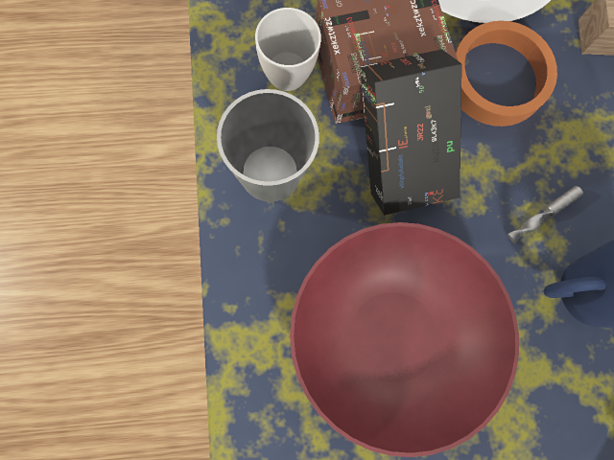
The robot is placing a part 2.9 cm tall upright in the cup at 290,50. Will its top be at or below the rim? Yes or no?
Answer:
yes
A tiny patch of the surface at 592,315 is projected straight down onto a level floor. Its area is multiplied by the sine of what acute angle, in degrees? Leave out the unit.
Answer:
5
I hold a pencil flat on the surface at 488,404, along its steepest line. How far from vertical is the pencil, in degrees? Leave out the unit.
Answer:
25
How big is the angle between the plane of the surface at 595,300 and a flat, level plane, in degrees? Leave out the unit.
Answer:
86
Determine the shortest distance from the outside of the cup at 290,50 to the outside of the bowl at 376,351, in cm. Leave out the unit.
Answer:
14.3
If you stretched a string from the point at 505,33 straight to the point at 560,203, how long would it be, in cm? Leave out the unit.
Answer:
16.7
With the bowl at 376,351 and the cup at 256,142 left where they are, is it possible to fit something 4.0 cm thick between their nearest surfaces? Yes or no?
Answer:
yes
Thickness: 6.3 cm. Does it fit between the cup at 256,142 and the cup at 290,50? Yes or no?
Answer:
no
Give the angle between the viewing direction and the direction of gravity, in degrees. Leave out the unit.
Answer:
12
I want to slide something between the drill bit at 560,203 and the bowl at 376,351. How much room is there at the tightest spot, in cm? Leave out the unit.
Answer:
6.2
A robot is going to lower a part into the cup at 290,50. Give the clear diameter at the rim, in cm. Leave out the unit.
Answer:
5.1
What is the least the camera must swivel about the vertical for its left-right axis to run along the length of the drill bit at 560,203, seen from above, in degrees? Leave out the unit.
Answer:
35
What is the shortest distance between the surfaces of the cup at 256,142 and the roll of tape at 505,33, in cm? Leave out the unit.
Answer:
15.5
